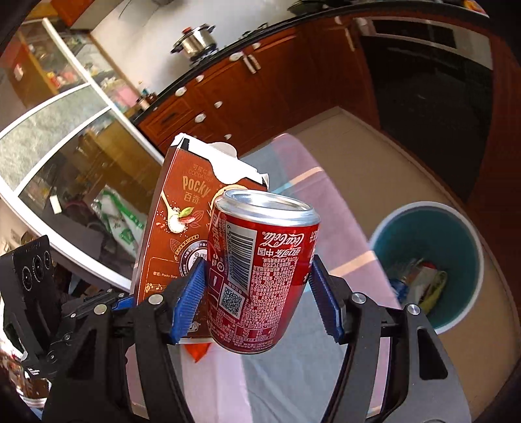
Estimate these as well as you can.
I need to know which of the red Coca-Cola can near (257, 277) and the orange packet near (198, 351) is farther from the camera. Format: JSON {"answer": "orange packet"}
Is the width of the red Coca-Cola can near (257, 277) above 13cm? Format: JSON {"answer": false}
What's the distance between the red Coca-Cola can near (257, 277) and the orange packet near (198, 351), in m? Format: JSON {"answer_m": 0.273}
